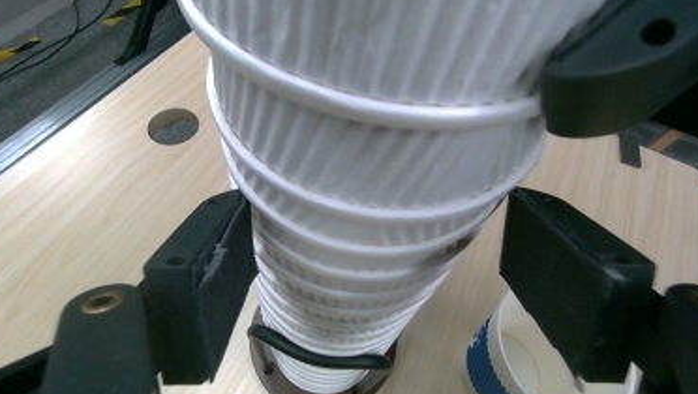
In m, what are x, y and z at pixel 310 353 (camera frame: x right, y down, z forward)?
(-0.017, 0.070, 0.183)

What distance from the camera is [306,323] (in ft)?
0.503

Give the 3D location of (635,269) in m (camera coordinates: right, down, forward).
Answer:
(0.043, 0.011, 0.062)

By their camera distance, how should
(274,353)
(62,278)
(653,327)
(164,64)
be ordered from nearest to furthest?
(653,327)
(274,353)
(62,278)
(164,64)

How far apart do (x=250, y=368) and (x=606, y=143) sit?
433 mm

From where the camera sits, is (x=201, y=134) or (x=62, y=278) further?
(x=201, y=134)

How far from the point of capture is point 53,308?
299mm

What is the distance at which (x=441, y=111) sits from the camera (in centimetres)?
6.2

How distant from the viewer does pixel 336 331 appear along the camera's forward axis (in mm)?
154

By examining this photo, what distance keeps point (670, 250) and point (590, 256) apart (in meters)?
0.417

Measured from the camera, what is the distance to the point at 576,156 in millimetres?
440

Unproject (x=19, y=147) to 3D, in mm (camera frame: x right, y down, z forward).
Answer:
(-928, -140, 1115)

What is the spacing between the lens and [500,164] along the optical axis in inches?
3.11

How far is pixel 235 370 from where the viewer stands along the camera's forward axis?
29.1cm

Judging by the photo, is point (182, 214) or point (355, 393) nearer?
point (355, 393)

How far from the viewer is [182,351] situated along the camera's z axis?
0.070m

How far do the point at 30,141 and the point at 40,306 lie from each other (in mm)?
1096

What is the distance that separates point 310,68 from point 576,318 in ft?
0.200

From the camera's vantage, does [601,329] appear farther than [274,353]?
No

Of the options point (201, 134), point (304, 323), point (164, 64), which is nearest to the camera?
point (304, 323)

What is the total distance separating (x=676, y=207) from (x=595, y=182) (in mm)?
82

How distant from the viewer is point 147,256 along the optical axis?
0.329 metres

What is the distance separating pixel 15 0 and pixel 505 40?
1.883 m
